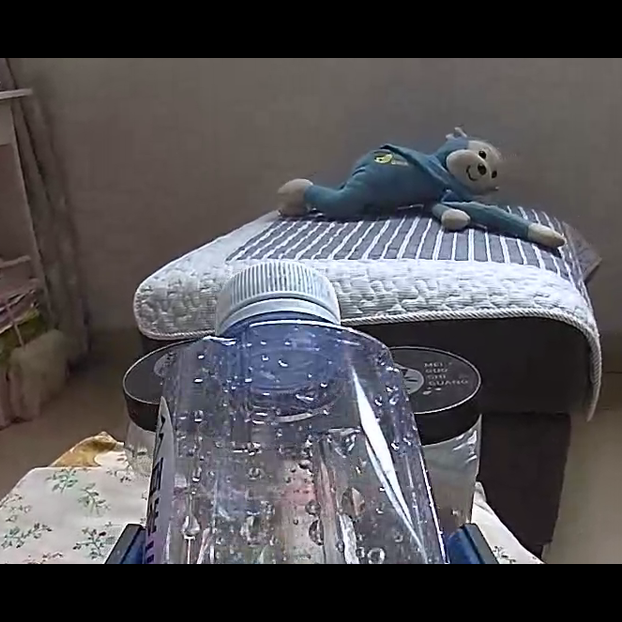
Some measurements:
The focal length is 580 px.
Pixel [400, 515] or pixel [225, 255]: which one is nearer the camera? Pixel [400, 515]
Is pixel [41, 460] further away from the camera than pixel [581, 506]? Yes
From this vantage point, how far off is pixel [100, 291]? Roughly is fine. 145 cm
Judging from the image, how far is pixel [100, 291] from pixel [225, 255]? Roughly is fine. 79 cm
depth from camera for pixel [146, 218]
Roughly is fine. 134 cm
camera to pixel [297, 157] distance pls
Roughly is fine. 121 cm
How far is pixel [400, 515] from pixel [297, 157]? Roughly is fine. 117 cm
